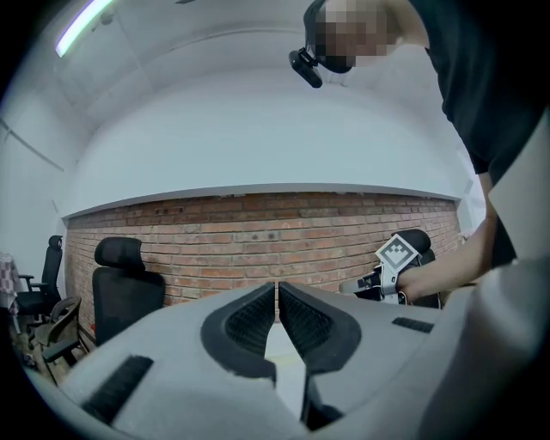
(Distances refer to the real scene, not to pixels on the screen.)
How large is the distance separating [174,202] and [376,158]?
53.05 inches

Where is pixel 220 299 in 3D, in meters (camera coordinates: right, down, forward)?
(-0.036, 0.053, 0.074)

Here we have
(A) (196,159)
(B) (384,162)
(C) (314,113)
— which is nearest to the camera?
(A) (196,159)

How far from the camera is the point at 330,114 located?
767mm

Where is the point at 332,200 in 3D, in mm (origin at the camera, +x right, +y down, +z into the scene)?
(345, -115, 745)

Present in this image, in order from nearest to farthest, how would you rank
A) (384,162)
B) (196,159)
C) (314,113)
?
(196,159) < (384,162) < (314,113)

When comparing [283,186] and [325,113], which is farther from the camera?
[325,113]

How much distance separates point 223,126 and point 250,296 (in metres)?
0.932

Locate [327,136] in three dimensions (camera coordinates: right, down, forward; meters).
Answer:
(0.329, -0.524, 0.698)

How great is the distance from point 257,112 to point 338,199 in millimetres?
799

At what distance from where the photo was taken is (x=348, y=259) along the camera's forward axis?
2.151ft

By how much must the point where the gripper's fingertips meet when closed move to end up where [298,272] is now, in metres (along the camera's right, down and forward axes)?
(0.111, 0.219, 0.519)

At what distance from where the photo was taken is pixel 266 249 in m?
0.654

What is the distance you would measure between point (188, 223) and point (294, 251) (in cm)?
61.5

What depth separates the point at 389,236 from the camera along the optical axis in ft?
2.312

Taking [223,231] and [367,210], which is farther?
[367,210]

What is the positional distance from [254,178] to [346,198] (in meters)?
0.576

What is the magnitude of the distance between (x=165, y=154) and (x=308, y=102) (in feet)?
3.600

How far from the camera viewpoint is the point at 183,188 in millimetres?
567

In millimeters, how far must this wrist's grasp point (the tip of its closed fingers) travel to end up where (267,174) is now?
562

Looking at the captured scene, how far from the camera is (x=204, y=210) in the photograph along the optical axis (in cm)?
69.2

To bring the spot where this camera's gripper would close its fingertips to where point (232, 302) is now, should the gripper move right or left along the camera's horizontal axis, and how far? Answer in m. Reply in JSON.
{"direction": "left", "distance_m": 0.035}

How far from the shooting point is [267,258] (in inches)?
25.26

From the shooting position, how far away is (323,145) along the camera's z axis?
26.49 inches

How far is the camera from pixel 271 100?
0.779 meters

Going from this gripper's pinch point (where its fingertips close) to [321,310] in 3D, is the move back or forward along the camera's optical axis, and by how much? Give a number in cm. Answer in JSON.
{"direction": "back", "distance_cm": 4.9}
